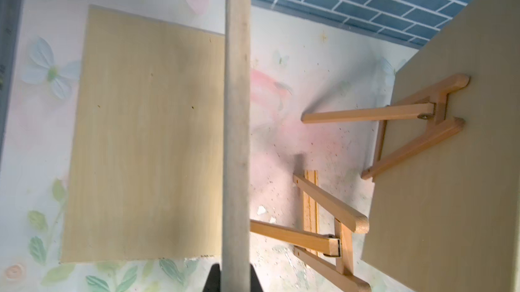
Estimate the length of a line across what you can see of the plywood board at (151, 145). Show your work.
Actual size ≈ 45.2 cm
Opposite edges: (140, 258), (164, 22)
Size in the image = √((164 - 140)² + (258 - 22)²) = 237 px
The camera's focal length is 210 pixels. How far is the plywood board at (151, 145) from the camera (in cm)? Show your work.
Distance = focal length · actual size / size in the image = 210 · 45.2 / 237 = 40.1 cm
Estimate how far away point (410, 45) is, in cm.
65.3
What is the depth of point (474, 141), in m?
0.276
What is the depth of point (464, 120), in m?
0.295
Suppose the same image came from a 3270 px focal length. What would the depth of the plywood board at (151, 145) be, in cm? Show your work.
Distance = focal length · actual size / size in the image = 3270 · 45.2 / 237 = 623.6 cm
